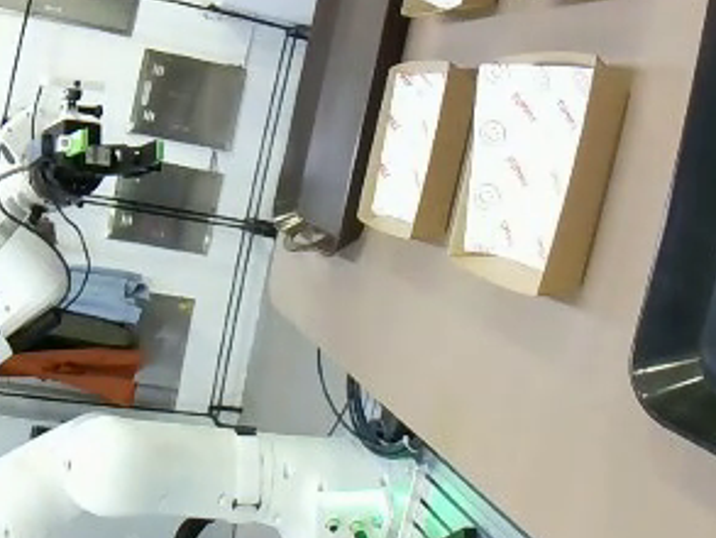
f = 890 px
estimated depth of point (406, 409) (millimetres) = 701
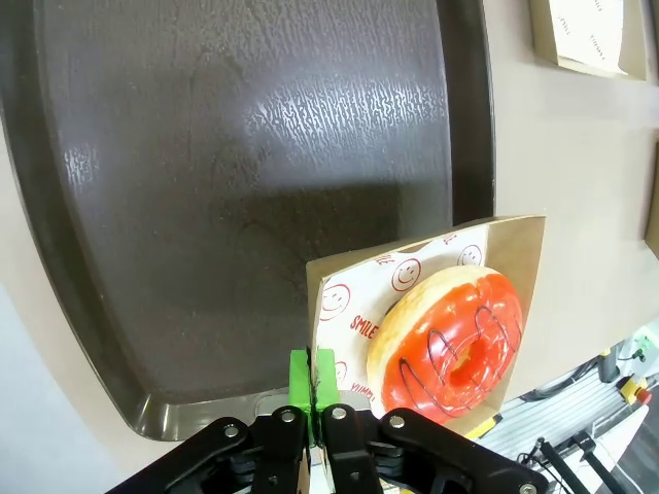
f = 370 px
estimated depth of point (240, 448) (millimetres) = 87
